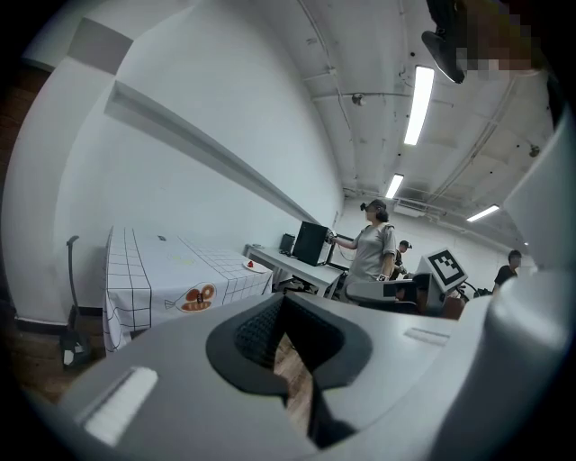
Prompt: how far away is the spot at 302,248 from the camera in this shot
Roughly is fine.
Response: The depth of the spot at 302,248 is 65 inches.

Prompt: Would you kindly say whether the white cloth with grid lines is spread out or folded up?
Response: The cloth is spread out over the table, with its sides hanging down.

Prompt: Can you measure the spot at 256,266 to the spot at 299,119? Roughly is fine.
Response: Measured point to point, the spot at 256,266 and the spot at 299,119 are 73 inches apart.

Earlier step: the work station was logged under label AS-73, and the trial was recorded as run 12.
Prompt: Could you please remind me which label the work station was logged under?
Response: It was logged under AS-73.

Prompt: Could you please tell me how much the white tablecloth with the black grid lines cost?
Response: I'm sorry, but the photo can't tell me how much the tablecloth cost.

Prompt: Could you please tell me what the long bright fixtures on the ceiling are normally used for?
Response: They are normally used to light up the room.

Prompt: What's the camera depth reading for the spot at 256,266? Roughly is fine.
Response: From where the picture was taken, the spot at 256,266 is about 32 inches away.

